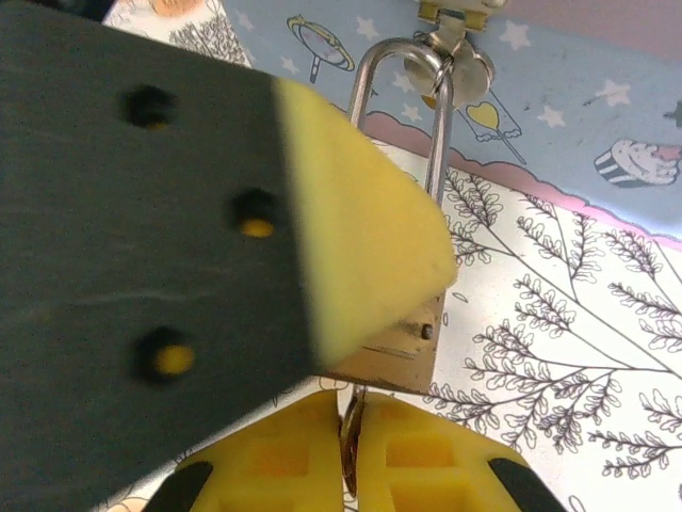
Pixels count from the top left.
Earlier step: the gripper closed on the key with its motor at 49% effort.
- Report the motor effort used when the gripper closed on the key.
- 49%
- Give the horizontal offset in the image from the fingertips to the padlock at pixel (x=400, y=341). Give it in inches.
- Right: 0.3 in.
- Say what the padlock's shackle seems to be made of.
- Shiny metal
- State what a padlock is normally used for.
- Locking things shut
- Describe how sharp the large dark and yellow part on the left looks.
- It looks blurry and out of focus.
